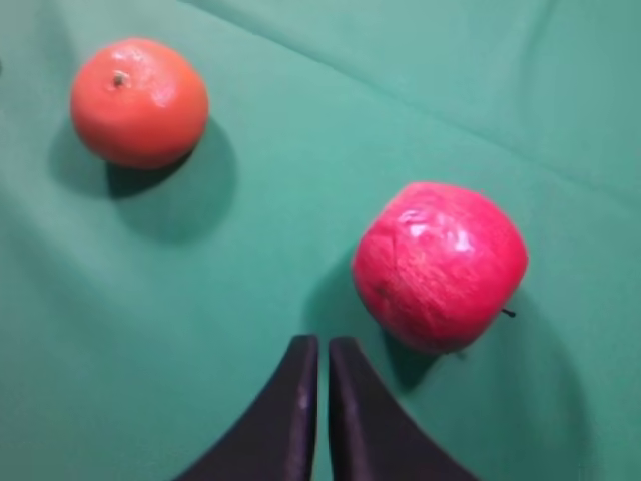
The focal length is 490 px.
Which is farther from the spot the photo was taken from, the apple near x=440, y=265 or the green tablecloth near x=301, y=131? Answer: The green tablecloth.
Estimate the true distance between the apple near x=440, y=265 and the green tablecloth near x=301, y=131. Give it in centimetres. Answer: Approx. 14.8 centimetres.
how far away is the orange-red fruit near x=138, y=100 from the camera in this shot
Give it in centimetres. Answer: Approx. 26.9 centimetres.
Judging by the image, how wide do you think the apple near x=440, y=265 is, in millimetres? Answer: Approx. 66 millimetres.
